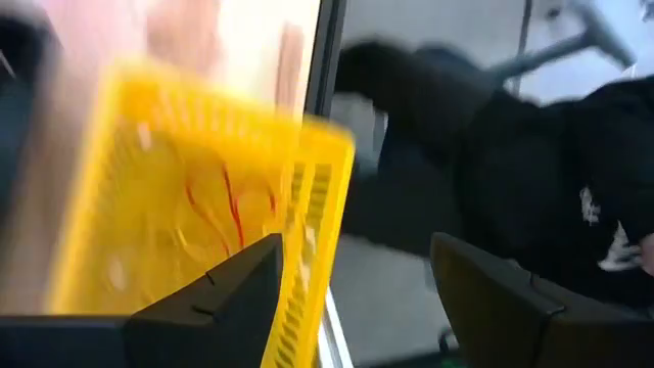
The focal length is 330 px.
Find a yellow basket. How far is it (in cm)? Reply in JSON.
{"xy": [209, 174], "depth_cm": 18.8}
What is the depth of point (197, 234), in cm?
18.6
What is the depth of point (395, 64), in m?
0.619
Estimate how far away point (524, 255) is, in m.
0.565
